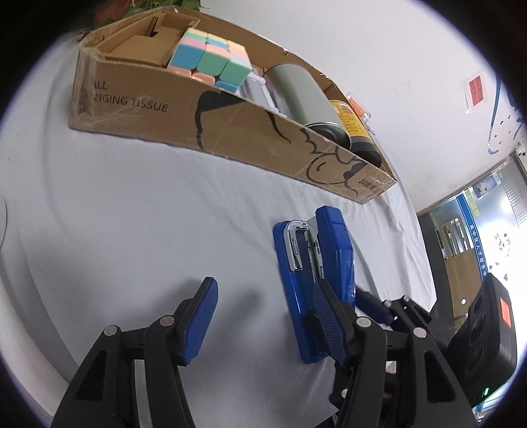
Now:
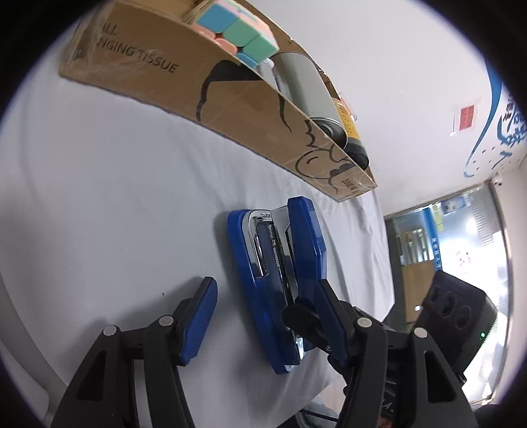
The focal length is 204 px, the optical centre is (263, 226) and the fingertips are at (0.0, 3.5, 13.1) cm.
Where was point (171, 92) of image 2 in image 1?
[170, 129]
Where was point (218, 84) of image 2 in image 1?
[208, 114]
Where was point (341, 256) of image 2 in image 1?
[368, 258]
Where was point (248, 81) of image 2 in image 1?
[233, 105]
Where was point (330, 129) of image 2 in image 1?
[331, 132]
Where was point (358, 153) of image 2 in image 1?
[368, 151]
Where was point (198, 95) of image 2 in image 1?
[194, 127]
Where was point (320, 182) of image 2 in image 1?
[337, 187]
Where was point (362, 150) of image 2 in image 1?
[372, 147]
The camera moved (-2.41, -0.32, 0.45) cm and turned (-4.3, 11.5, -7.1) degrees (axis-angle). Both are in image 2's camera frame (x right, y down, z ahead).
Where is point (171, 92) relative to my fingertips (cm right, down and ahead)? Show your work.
In image 1: (170, 129)
Lens distortion: too large to triangulate
Estimated depth ~ 11.1 cm
Right of the camera ~ -6.5 cm
Down from the camera ~ -9.5 cm
From the fingertips = (right, down, depth) - fingertips = (-6.5, -9.5, 11.1) - (0.0, 3.5, 13.1) = (-6.5, -13.0, -2.0) cm
Is that point where the fingertips would close? no
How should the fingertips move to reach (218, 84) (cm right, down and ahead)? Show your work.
In image 1: (208, 114)
Lens distortion: significant, but it mostly cancels in the depth
With the camera's turn undone = (208, 114) rotated by (4.3, -11.5, 7.1) degrees = (175, 74)
Parallax in x = 175 - 218 = -43 px
Pixels from centre = 175 - 263 = -88 px
Depth = (focal length * move right - pixels from centre * move ahead) / parallax = (204 * (-2.41) - (-88) * 0.45) / (-43) = (-491.64 - (-39.6)) / (-43) = -452.04 / (-43) = 10.5 cm
Right of the camera ~ -2.8 cm
Down from the camera ~ -9.1 cm
From the fingertips = (right, down, depth) - fingertips = (-2.8, -9.1, 10.5) - (0.0, 3.5, 13.1) = (-2.8, -12.6, -2.6) cm
Is that point where the fingertips would close? no
